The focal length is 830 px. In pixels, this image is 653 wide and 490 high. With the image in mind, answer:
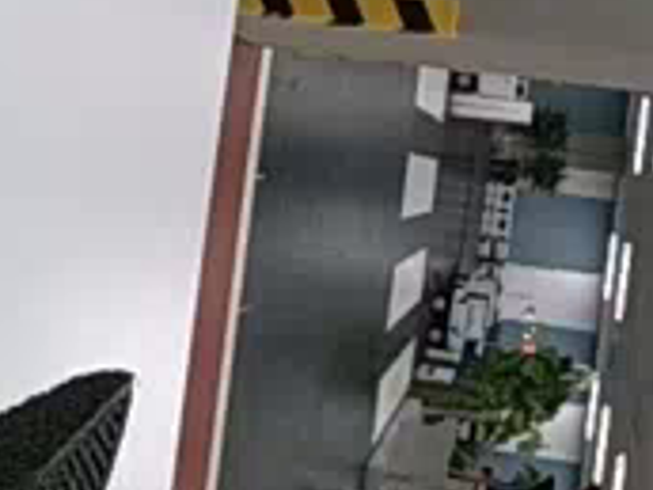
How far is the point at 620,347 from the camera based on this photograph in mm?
9425

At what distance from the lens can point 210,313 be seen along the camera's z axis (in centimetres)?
299.0

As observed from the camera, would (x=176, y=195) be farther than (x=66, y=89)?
Yes

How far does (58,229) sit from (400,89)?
563.2 cm

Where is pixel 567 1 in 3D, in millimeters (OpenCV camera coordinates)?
(604, -610, 1958)

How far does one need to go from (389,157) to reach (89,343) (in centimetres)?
542.3

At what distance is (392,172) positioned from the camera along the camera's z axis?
6.07 m

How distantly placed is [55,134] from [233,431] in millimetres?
3118

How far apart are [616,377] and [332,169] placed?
6358 millimetres

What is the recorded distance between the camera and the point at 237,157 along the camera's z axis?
9.831ft

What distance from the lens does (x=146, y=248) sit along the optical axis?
56.6cm

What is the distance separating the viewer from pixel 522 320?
10482 millimetres

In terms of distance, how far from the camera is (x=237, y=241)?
10.287 feet

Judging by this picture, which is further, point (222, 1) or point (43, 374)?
point (222, 1)

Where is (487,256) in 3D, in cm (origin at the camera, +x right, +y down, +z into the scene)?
(210.5, 14.4, 1053.9)

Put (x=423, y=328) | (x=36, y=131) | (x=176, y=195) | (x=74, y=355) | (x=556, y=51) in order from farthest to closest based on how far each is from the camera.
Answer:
(x=423, y=328) > (x=556, y=51) > (x=176, y=195) > (x=74, y=355) > (x=36, y=131)

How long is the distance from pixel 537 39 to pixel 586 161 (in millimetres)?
8654

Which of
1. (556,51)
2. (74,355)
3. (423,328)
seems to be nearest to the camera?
(74,355)

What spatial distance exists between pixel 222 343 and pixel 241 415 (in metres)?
0.53

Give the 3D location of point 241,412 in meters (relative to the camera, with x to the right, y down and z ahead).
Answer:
(-0.328, 0.672, 3.533)

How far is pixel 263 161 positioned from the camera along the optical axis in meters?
3.35

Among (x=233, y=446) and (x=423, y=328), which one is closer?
(x=233, y=446)

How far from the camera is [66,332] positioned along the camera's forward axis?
49.4 cm
